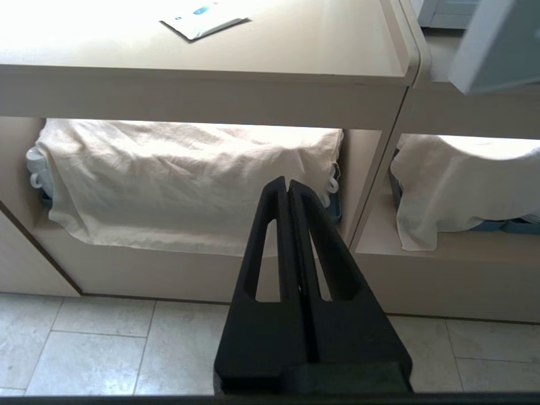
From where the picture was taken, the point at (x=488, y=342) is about 1.191 meters away.
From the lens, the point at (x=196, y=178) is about 0.867 meters away.
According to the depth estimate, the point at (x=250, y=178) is 0.853 meters from the camera.
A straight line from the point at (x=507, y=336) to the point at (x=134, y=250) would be 1.181 meters long.
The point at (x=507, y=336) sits 1.203 meters from the camera.
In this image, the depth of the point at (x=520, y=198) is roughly 0.857 meters.
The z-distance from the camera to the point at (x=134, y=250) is 0.950 meters.
